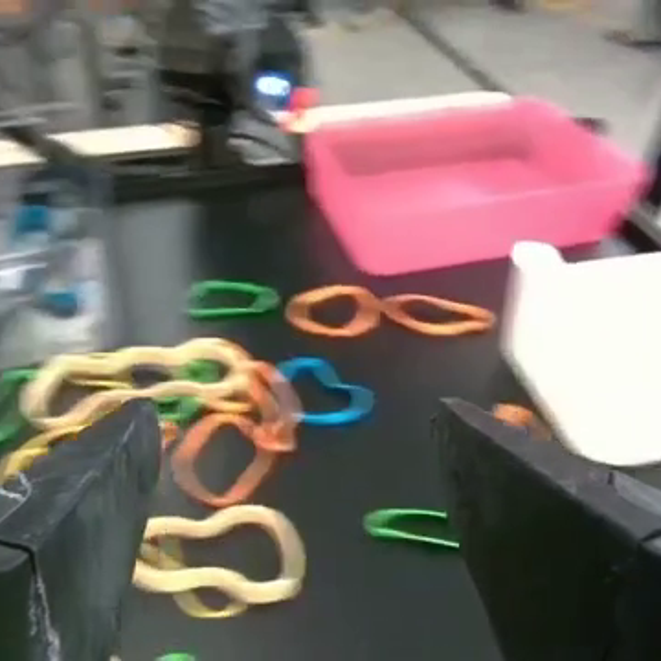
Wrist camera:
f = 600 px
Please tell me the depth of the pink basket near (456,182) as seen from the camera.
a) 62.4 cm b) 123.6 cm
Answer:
a
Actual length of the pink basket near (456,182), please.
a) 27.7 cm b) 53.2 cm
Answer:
a
